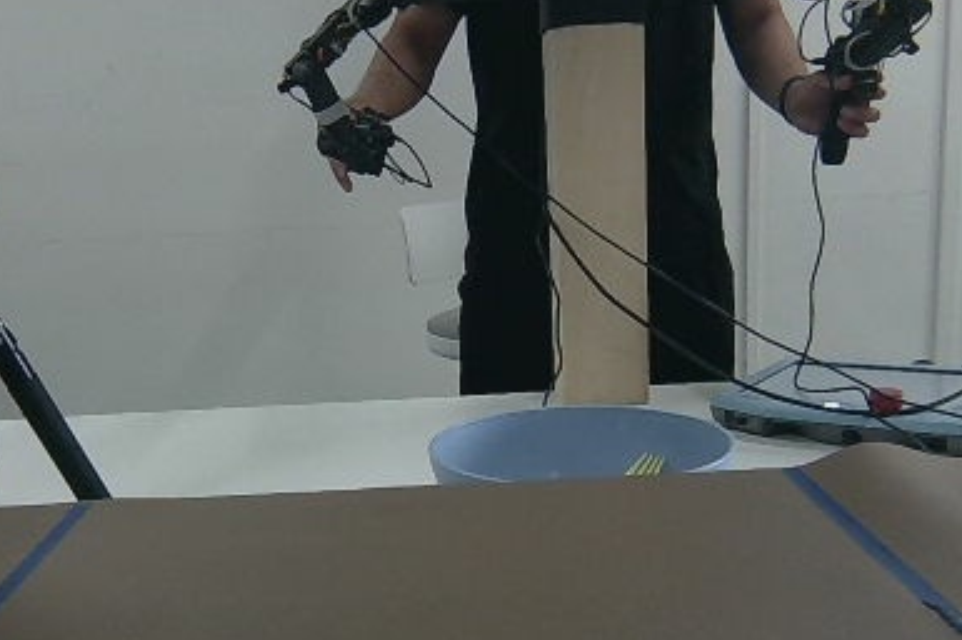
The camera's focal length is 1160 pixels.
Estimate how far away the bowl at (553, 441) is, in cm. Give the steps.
True size ≈ 19.5 cm
Edge pixels: (430, 448), (727, 435)
Size in the image = √((727 - 430)² + (448 - 435)²) = 297 px
Distance from the camera = focal length · true size / size in the image = 1160 · 19.5 / 297 = 76.2 cm
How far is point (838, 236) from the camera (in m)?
2.513
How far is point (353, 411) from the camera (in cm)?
127.6
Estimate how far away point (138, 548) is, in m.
0.579
